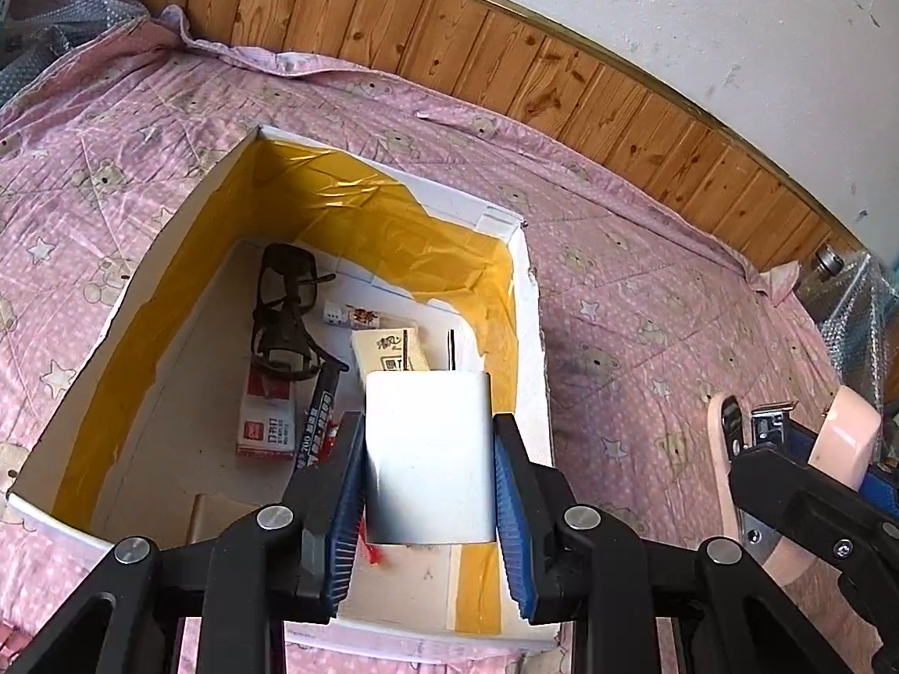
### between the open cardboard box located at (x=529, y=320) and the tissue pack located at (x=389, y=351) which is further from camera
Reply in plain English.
Of the open cardboard box located at (x=529, y=320) and the tissue pack located at (x=389, y=351), the one farther from the camera is the tissue pack.

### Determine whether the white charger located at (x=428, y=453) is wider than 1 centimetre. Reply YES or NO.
YES

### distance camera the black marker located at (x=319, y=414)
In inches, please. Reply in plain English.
The depth of the black marker located at (x=319, y=414) is 11.7 inches.

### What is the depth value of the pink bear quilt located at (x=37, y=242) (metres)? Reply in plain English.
The range from the camera to the pink bear quilt located at (x=37, y=242) is 0.315 metres.

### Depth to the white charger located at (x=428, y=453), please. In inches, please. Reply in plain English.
From where the picture was taken, the white charger located at (x=428, y=453) is about 4.2 inches away.

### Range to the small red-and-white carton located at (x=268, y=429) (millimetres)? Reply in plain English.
From the viewpoint of this photo, the small red-and-white carton located at (x=268, y=429) is 288 millimetres away.

